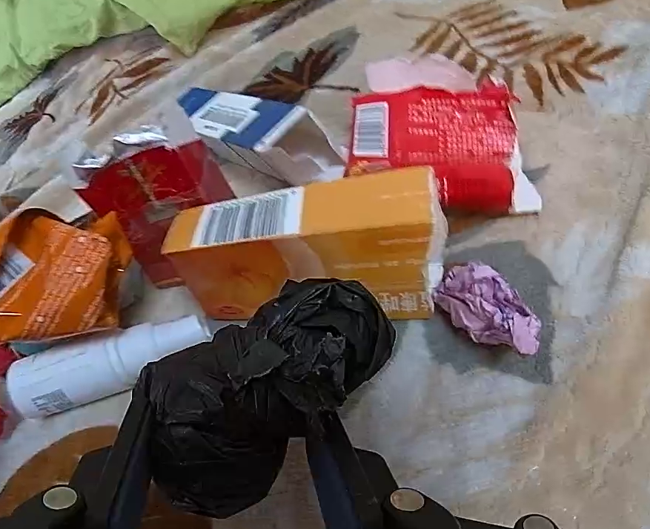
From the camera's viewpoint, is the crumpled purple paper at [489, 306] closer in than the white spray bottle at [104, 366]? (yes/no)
Yes.
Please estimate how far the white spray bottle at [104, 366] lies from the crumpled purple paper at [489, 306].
6.0 inches.
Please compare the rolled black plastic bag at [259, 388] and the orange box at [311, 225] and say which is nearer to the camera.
The rolled black plastic bag.
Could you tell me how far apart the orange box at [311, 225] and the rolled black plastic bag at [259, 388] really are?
2.7 inches.
